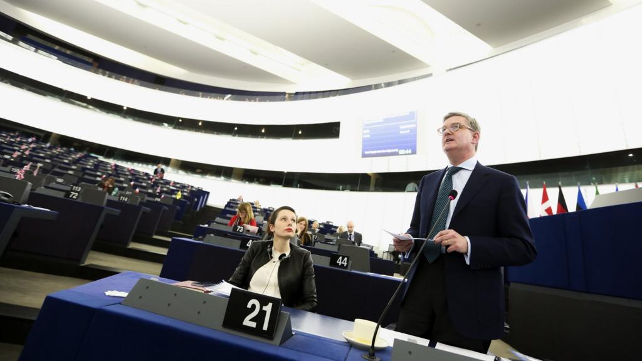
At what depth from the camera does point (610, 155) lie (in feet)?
19.4

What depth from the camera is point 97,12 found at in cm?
1235

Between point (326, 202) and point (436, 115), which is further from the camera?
point (326, 202)

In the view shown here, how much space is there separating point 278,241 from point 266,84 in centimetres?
1581

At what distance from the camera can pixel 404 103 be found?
10820 millimetres

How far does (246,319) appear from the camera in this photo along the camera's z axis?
761 millimetres

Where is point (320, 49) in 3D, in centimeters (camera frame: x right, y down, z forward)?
(-4, -516, 1118)

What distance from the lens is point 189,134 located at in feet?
50.6

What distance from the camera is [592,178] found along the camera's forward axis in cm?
610

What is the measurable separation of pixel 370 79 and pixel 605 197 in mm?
11320

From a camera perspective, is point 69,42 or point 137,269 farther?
point 69,42

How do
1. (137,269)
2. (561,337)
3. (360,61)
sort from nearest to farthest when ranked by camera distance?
1. (561,337)
2. (137,269)
3. (360,61)

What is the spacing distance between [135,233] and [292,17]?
8399 millimetres

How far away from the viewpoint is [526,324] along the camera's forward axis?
2.94 m

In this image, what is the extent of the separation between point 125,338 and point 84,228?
3.37 meters

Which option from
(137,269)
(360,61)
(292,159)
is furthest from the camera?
(292,159)

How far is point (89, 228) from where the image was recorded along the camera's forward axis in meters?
3.26

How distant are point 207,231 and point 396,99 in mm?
9236

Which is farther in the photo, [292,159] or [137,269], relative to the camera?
[292,159]

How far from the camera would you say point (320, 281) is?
8.77ft

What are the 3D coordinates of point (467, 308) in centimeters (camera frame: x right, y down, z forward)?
(53, 47, 103)

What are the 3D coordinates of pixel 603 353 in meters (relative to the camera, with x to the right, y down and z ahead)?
(2.04, 1.25, 2.05)

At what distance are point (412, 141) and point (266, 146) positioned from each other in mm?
7479
